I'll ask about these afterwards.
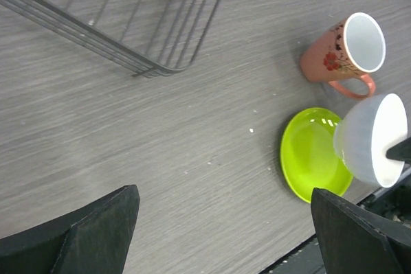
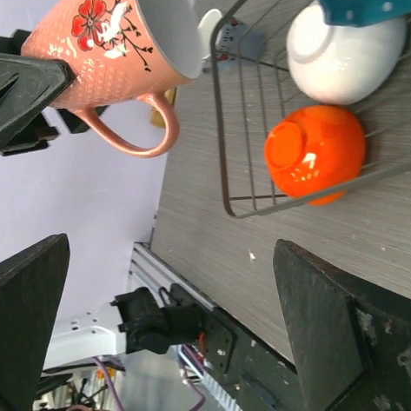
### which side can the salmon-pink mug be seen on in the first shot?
right

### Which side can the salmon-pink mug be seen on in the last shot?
left

